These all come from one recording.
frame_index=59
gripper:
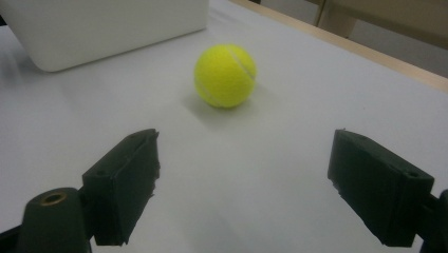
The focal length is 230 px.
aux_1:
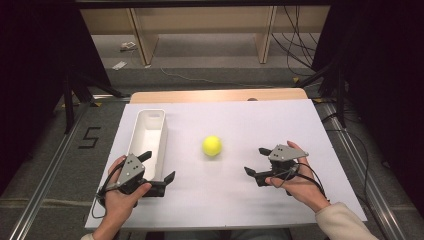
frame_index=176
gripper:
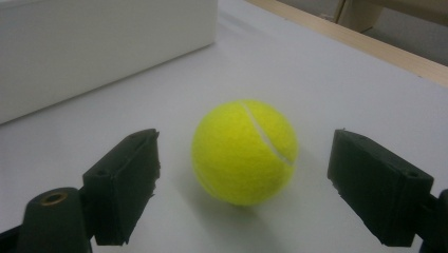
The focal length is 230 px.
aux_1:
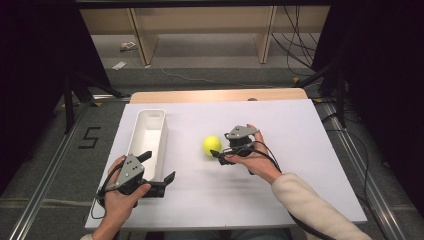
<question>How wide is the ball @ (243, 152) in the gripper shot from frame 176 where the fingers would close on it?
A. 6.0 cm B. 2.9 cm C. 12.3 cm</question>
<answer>A.</answer>
